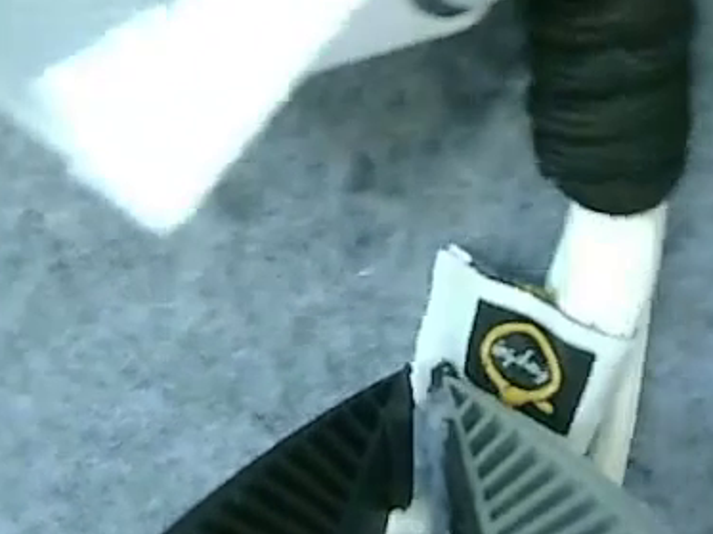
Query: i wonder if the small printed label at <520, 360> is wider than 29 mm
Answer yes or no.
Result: No.
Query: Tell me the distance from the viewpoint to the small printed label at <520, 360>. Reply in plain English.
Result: The depth at the small printed label at <520, 360> is 117 mm.
